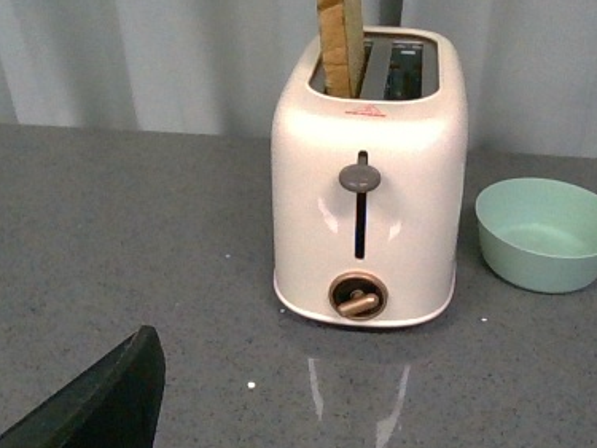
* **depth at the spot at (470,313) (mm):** 470
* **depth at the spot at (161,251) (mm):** 550
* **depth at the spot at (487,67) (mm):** 663
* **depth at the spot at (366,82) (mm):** 439
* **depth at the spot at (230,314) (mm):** 477
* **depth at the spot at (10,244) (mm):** 569
